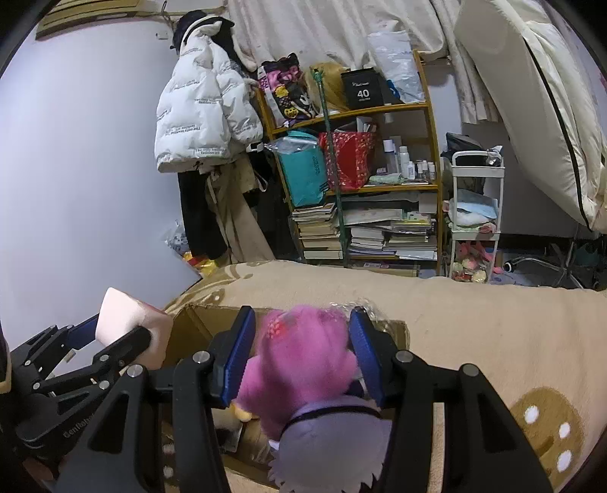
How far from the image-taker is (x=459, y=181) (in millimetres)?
806

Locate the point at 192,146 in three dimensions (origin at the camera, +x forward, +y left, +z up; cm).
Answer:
(69.9, 38.4, 36.9)

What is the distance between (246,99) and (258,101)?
0.077 m

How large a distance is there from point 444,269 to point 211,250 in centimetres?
109.9

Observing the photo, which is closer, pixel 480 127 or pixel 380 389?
pixel 380 389

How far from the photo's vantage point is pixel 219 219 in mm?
1081

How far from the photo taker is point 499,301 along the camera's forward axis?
0.885 ft

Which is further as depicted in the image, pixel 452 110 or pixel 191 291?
pixel 452 110

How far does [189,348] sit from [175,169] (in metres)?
0.756

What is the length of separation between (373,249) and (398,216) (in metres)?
0.194

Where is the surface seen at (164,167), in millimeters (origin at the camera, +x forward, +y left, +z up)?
(711, 504, 308)

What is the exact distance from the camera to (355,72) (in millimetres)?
699

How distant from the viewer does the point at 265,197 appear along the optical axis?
1.171 m

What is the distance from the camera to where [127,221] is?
3.058 ft

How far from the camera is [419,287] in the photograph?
1.181 feet

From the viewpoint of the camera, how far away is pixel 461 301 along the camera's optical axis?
30.2 cm

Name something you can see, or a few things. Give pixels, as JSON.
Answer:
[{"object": "fuzzy magenta plush bear", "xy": [304, 364]}, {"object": "purple plush", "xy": [334, 440]}]
